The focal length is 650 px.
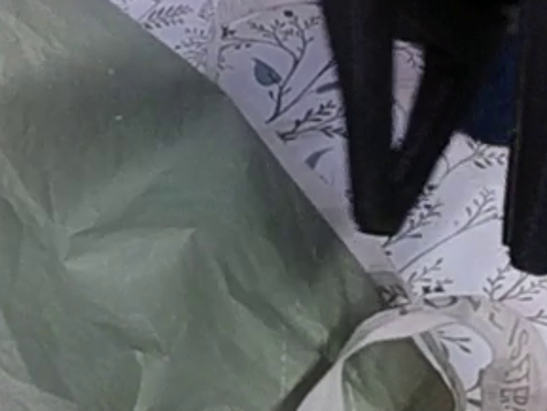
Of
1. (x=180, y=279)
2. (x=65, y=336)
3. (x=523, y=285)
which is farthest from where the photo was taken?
(x=523, y=285)

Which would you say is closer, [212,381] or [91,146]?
[212,381]

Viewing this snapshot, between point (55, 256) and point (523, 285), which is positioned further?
point (523, 285)

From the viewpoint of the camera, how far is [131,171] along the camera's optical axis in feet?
0.736

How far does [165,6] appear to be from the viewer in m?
0.453

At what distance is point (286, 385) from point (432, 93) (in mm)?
94

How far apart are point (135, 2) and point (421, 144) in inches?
13.66

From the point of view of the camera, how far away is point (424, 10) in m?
0.172

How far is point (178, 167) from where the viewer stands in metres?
0.234

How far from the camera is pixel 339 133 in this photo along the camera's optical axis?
13.27 inches

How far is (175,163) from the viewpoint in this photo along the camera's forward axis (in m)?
0.236

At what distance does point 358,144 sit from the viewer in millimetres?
163

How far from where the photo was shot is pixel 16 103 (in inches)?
7.92

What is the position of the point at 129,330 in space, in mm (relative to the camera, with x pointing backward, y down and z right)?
(-184, 36, -42)

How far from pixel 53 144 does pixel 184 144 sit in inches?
2.12

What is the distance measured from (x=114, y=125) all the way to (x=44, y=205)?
0.045 metres

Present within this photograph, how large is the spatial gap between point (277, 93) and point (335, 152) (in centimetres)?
6.1

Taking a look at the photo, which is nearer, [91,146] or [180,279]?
[180,279]

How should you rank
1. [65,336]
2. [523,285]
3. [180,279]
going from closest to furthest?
[65,336] → [180,279] → [523,285]

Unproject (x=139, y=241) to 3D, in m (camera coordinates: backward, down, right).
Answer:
(-0.204, 0.011, -0.043)

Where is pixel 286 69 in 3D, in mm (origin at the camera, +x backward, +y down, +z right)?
(-383, -82, 8)

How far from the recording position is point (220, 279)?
20.1 cm

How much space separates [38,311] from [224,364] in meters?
0.056
